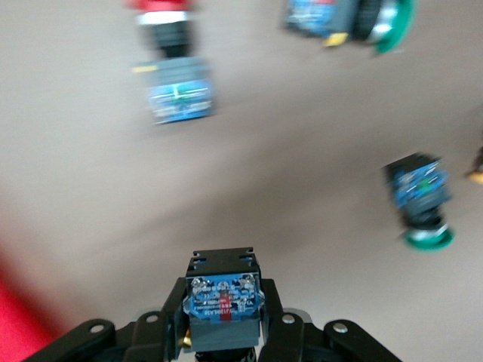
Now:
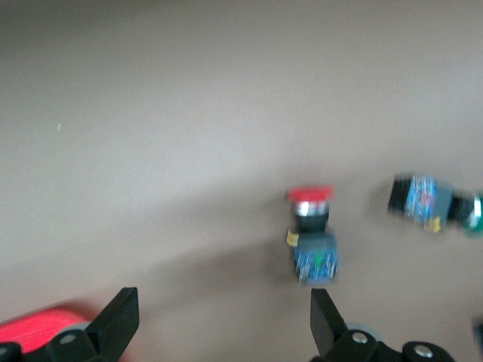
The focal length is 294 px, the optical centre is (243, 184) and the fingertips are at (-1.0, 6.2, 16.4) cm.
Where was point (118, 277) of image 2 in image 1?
out of view
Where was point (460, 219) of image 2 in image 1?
[368, 24]
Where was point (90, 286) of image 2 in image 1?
out of view
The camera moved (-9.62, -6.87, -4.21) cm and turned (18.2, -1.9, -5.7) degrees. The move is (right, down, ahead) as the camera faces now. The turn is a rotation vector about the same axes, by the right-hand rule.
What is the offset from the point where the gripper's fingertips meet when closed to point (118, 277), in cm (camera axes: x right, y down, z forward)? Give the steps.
Same point in image 1: out of view, so can't triangulate
Depth by eye ~ 26.2 cm
Right of the camera ~ -11.3 cm
Down from the camera ~ 8.4 cm
From the fingertips = (right, down, depth) - fingertips = (-11.3, 8.4, 26.2) - (-1.0, 6.2, 16.4) = (-10.3, 2.2, 9.8) cm
Between the fingers? no
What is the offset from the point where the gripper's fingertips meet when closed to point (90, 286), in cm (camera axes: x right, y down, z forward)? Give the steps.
Same point in image 1: out of view, so can't triangulate
Depth by eye ~ 26.1 cm
Right of the camera ~ -13.8 cm
Down from the camera ~ 9.2 cm
From the fingertips = (right, down, depth) - fingertips = (-13.8, 9.2, 26.1) - (-1.0, 6.2, 16.4) = (-12.8, 3.0, 9.7) cm
Between the fingers? no
